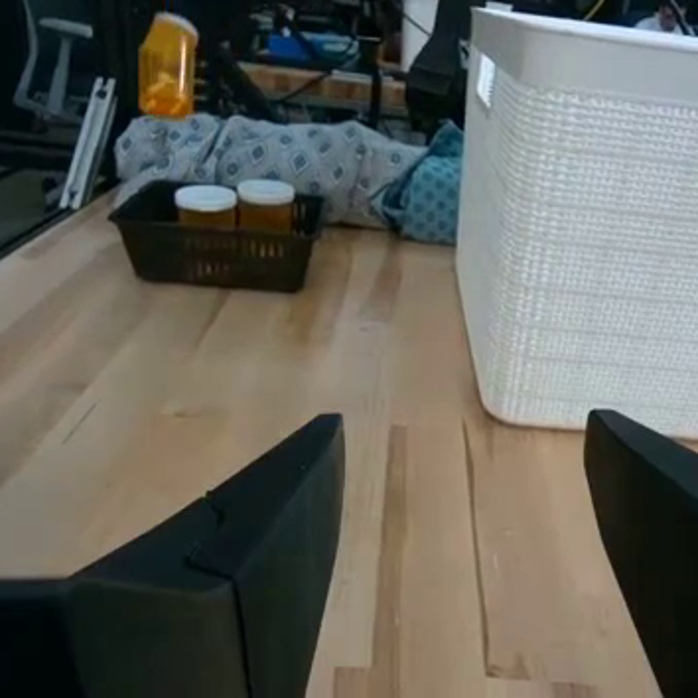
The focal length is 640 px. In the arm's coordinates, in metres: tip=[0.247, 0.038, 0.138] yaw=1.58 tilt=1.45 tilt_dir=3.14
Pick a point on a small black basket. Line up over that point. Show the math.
Small black basket: at (239, 257)
Where the gripper would land: below the picture
Gap right in the picture ≈ -0.139 m
Gap up in the picture ≈ 0.373 m
Picture right, in the arm's axes = (cos(yaw), sin(yaw)) = (cos(1.58), sin(1.58)) = (-0.009, 1.000)
Picture up, in the arm's axes = (-sin(yaw), cos(yaw)) = (-1.000, -0.009)
Move = gap right × picture right + gap up × picture up = -0.139 × (-0.009, 1.000) + 0.373 × (-1.000, -0.009) = (-0.372, -0.142) m
Target = tip + move = (0.247, 0.038) + (-0.372, -0.142) = (-0.125, -0.104) m
Distance to move = √((-0.372)² + (-0.142)²) = 0.398 m
Already lined up (within 0.02 m)? 0.398 ≥ 0.02, so no
